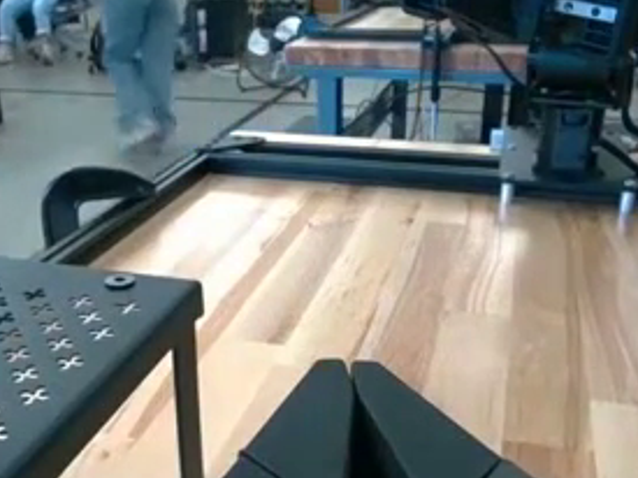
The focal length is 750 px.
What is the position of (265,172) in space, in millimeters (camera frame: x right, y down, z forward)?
(-59, -70, 814)

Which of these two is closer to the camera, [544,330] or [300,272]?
[544,330]

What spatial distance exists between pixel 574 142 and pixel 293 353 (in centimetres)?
39.7

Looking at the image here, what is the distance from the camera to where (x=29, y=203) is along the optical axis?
3.542 meters

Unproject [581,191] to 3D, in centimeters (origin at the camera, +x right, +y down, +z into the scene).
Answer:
(24.9, -4.5, 72.7)

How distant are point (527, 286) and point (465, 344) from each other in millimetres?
107

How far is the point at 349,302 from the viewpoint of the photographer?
0.533 m

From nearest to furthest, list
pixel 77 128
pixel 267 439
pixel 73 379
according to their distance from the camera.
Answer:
pixel 267 439 < pixel 73 379 < pixel 77 128

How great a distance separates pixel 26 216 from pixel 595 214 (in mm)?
3105

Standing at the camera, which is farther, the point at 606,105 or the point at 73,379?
the point at 606,105

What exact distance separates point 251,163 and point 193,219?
147 mm

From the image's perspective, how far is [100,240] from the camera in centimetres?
61.9

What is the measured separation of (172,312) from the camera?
0.229 metres

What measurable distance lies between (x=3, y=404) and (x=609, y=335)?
40.9 centimetres

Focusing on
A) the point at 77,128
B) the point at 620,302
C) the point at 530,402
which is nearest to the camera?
the point at 530,402

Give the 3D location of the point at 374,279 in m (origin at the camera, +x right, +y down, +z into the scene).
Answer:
(0.041, 0.031, 0.571)

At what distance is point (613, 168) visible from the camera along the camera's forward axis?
751 mm

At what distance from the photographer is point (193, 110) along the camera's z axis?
500.1 cm

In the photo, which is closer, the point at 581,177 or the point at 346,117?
the point at 581,177

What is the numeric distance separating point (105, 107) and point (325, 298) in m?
5.042

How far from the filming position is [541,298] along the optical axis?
0.541m

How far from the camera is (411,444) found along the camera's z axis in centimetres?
7.8

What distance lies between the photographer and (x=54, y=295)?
0.768 ft
